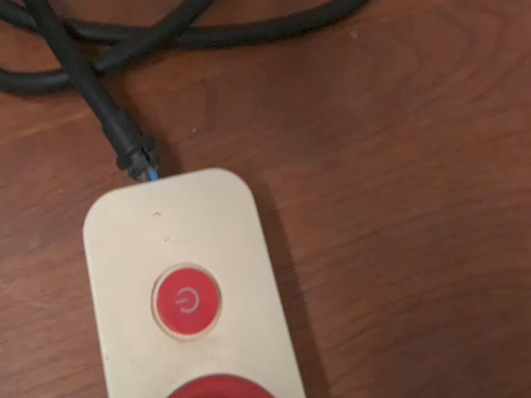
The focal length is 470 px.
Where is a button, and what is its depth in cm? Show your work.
Location: (186, 300)
Edges: (153, 301), (220, 301)
Span in pixels = 220 - 153 = 67 px
Actual span ≈ 1.6 cm
Distance from the camera = focal length × actual span / span in pixels = 470 × 1.6 / 67 = 11.2 cm
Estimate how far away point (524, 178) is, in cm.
15.5
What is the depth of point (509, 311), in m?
0.144
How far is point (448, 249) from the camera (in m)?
0.149
